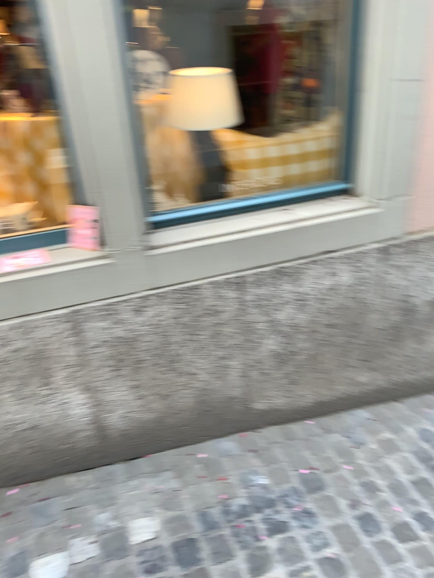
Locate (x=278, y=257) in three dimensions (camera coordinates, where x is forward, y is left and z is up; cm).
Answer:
(183, -24, 10)

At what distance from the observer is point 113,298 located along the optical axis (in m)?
1.69

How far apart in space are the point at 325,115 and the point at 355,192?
35 cm

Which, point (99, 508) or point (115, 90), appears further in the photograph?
point (99, 508)

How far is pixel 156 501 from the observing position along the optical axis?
5.87 feet

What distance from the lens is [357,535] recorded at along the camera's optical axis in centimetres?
168

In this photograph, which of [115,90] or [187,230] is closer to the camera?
[115,90]

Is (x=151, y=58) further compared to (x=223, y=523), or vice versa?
(x=151, y=58)

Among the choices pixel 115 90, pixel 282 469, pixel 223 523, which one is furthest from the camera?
pixel 282 469

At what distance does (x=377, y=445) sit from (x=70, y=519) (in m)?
1.29

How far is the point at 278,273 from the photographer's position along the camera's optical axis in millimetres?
1852

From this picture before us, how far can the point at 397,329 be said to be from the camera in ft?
7.08

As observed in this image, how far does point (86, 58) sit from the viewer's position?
4.48 ft

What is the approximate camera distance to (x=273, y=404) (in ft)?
6.92

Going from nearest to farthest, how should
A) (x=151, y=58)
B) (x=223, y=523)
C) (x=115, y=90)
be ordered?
(x=115, y=90) → (x=223, y=523) → (x=151, y=58)

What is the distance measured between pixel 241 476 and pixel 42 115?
1.60 metres

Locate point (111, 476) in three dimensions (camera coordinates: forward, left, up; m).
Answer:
(1.88, 0.41, -0.76)

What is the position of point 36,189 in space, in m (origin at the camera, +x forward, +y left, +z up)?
(1.91, 0.72, 0.37)

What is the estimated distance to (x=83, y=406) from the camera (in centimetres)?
182

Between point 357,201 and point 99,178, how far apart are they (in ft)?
3.36

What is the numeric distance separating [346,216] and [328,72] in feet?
2.04

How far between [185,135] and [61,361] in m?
1.05

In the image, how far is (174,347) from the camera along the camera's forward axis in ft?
6.02
